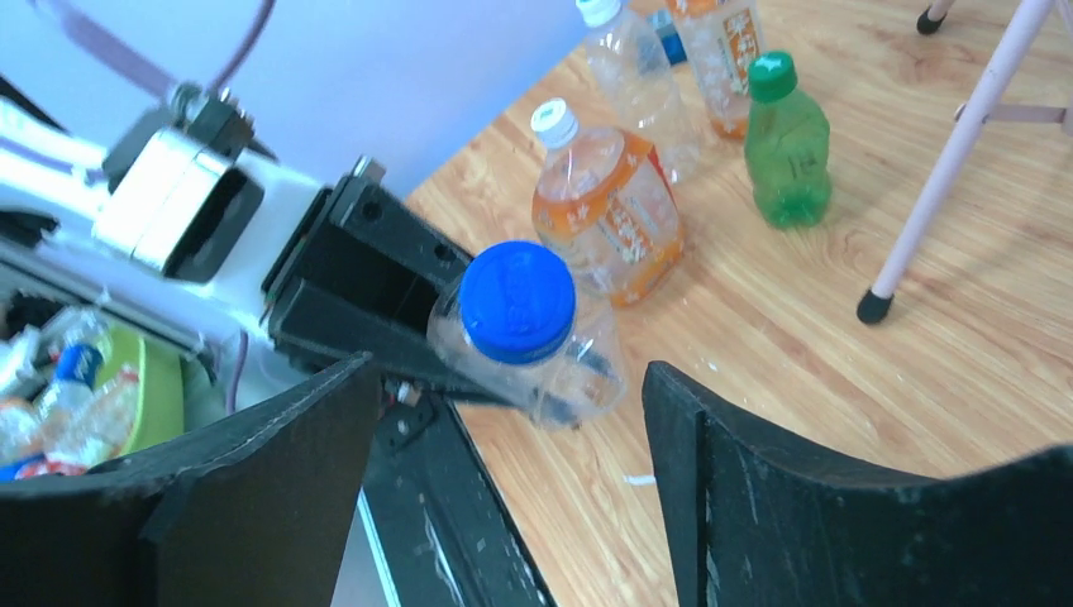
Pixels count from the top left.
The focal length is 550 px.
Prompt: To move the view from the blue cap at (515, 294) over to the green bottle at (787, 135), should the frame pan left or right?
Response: right

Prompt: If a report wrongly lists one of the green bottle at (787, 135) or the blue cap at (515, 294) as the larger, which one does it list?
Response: the blue cap

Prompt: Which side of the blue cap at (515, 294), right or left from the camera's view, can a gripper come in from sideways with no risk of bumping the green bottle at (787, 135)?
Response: left

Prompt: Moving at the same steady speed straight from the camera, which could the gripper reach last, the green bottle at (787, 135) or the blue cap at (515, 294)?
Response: the green bottle

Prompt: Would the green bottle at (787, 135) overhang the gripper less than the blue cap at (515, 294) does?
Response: no

